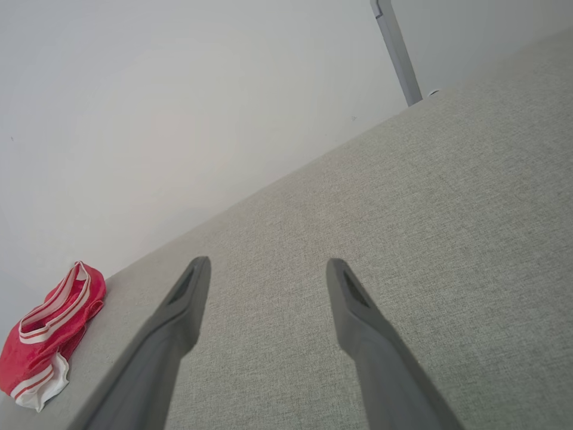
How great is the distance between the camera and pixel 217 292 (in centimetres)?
30.5

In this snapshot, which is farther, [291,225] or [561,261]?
[291,225]

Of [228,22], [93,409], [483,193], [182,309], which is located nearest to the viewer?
[93,409]

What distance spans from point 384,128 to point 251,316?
27.5 centimetres

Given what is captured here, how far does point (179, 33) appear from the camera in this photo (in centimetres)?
50.8

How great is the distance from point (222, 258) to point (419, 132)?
262mm

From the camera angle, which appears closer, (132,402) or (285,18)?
(132,402)

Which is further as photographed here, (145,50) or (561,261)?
(145,50)

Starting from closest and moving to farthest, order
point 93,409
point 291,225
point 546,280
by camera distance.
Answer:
point 93,409
point 546,280
point 291,225

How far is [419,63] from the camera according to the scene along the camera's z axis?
0.55 m

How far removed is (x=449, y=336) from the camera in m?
0.17

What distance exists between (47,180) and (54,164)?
51mm

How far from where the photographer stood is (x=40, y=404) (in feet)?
1.12

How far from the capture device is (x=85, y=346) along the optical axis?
390 millimetres

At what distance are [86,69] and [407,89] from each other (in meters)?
0.62

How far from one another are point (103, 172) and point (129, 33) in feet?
0.98

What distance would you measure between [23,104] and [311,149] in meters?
0.61

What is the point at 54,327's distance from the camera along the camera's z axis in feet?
1.27

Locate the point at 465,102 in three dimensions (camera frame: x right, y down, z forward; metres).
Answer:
(0.192, -0.121, 0.326)

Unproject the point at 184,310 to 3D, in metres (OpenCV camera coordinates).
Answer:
(-0.029, 0.027, 0.081)

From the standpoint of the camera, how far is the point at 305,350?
0.21 meters

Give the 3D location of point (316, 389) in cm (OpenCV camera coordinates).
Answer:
(1.9, 11.0, 18.8)

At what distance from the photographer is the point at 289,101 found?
576mm
